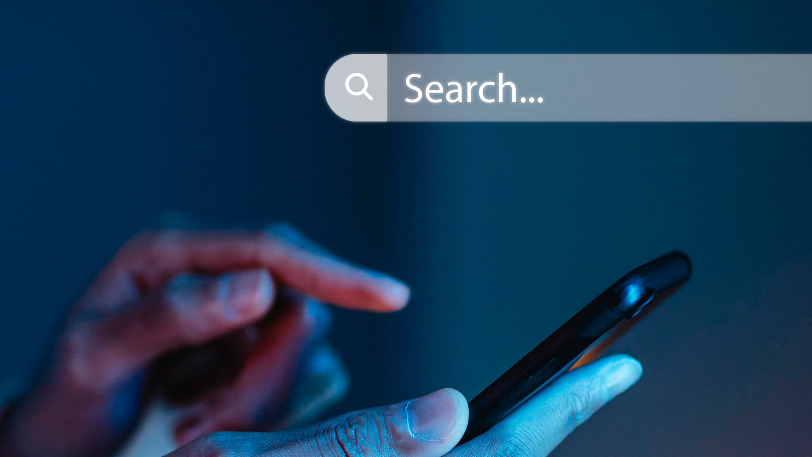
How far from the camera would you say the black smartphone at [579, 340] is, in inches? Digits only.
12.1
